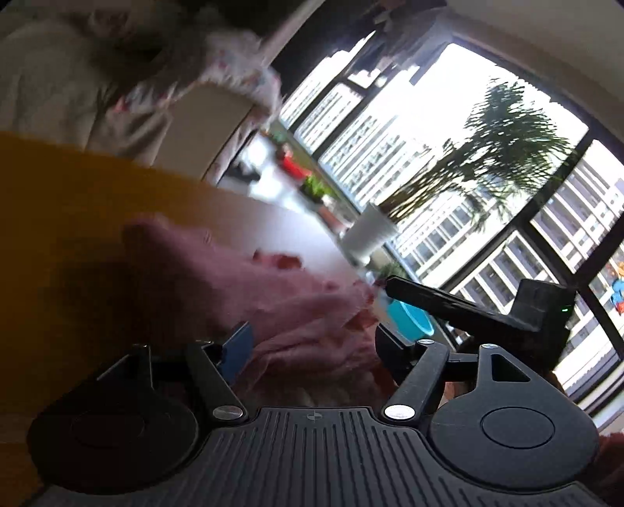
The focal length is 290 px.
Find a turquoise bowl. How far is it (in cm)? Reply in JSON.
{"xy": [410, 320], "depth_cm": 172.5}
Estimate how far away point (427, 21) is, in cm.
150.8
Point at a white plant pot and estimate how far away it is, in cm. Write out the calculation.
Location: (371, 234)
Edge pixels: (354, 222), (379, 247)
Apparent span = √((379 − 354)² + (247 − 222)²) = 35 px
Physical span ≈ 25.5 cm
Depth = focal length × physical span ÷ apparent span = 290 × 25.5 ÷ 35 = 211.3 cm
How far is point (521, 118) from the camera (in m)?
1.54
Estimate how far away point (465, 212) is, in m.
1.96
